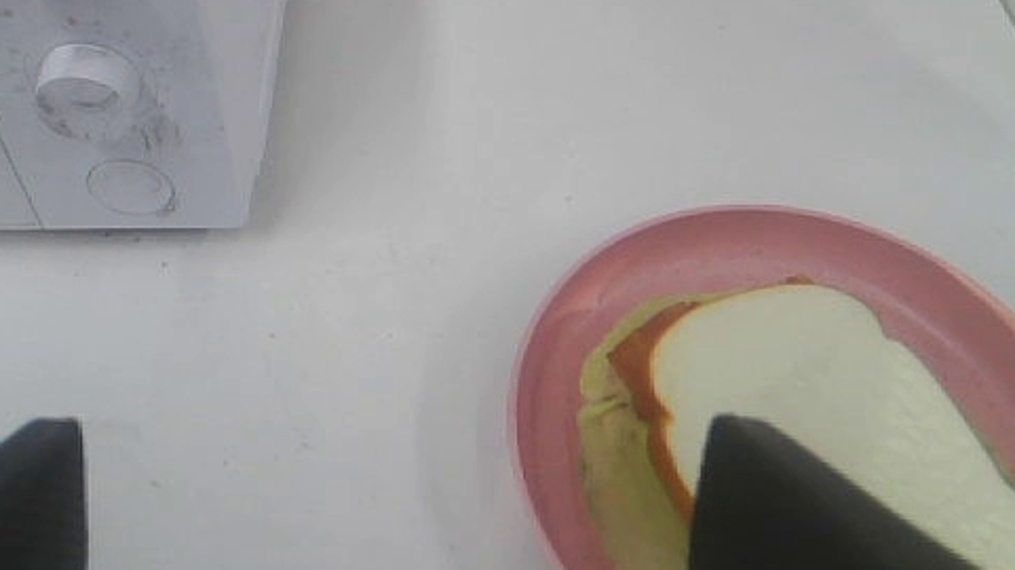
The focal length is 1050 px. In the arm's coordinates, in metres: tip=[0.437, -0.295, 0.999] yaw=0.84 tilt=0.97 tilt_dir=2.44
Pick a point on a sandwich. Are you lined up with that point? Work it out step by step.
Sandwich: pixel (773, 389)
Going straight down, the gripper lands: below the picture
Offset right in the picture ≈ 0.129 m
Offset up in the picture ≈ 0.118 m
Picture right, in the arm's axes = (cos(yaw), sin(yaw)) = (cos(0.84), sin(0.84)) = (0.667, 0.745)
Picture up, in the arm's axes = (-sin(yaw), cos(yaw)) = (-0.745, 0.667)
Move = offset right × picture right + offset up × picture up = 0.129 × (0.667, 0.745) + 0.118 × (-0.745, 0.667) = (-0.002, 0.175) m
Target = tip + move = (0.437, -0.295) + (-0.002, 0.175) = (0.435, -0.120) m
Distance to move = √((-0.002)² + 0.175²) = 0.175 m
Lined up (within 0.02 m)? 0.175 ≥ 0.02, so no
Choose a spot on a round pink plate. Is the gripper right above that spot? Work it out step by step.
Round pink plate: pixel (604, 302)
Going straight down, the gripper lands: below the picture
Offset right in the picture ≈ 0.084 m
Offset up in the picture ≈ 0.179 m
Picture right, in the arm's axes = (cos(yaw), sin(yaw)) = (cos(0.84), sin(0.84)) = (0.667, 0.745)
Picture up, in the arm's axes = (-sin(yaw), cos(yaw)) = (-0.745, 0.667)
Move = offset right × picture right + offset up × picture up = 0.084 × (0.667, 0.745) + 0.179 × (-0.745, 0.667) = (-0.077, 0.182) m
Target = tip + move = (0.437, -0.295) + (-0.077, 0.182) = (0.360, -0.113) m
Distance to move = √((-0.077)² + 0.182²) = 0.198 m
Lined up (within 0.02 m)? 0.198 ≥ 0.02, so no
